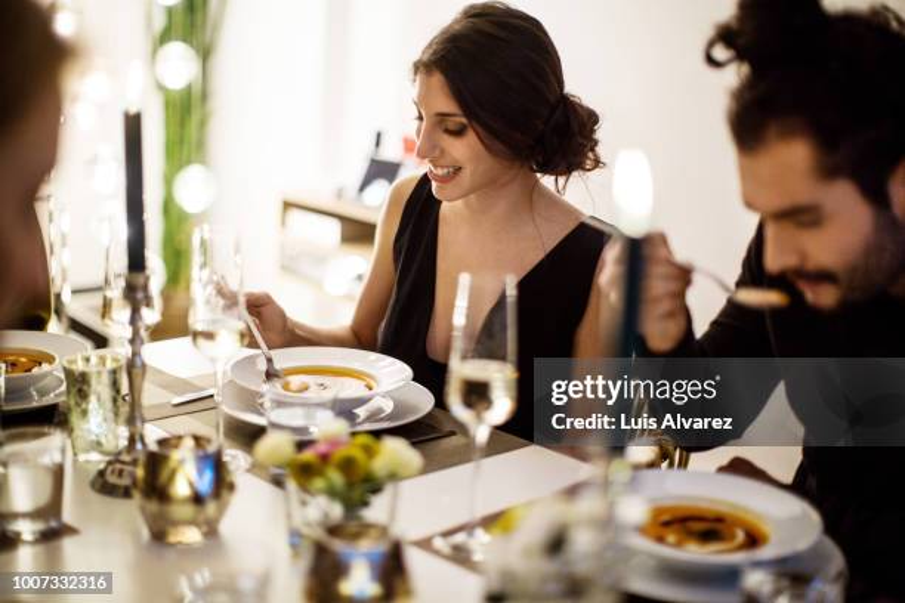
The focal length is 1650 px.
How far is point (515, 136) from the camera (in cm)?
213.8
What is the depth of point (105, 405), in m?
1.610
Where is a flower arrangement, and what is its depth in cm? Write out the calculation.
Pixel: (340, 463)
Edges: (255, 457), (420, 469)
Size in pixels = sqrt((420 - 255)**2 + (469 - 457)**2) = 165 px
Actual size ~ 13.5 cm
Distance = focal length * actual size / size in pixels = 1650 * 13.5 / 165 = 135.0 cm
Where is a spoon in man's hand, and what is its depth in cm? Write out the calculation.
Pixel: (746, 291)
Edges: (676, 263), (787, 305)
Size in pixels = sqrt((787 - 676)**2 + (305 - 263)**2) = 119 px
Actual size ~ 13.1 cm
Distance = focal length * actual size / size in pixels = 1650 * 13.1 / 119 = 181.6 cm
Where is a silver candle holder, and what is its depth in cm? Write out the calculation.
Pixel: (136, 370)
Edges: (119, 497), (142, 272)
Size in pixels = sqrt((142 - 119)**2 + (497 - 272)**2) = 226 px
Actual size ~ 21.2 cm
Distance = focal length * actual size / size in pixels = 1650 * 21.2 / 226 = 154.8 cm
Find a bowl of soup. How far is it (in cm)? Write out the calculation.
Pixel: (719, 519)
Edges: (646, 513), (822, 528)
Size in pixels = sqrt((822 - 646)**2 + (528 - 513)**2) = 177 px
Actual size ~ 15.6 cm
Distance = focal length * actual size / size in pixels = 1650 * 15.6 / 177 = 145.4 cm
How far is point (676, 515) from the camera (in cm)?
146.6
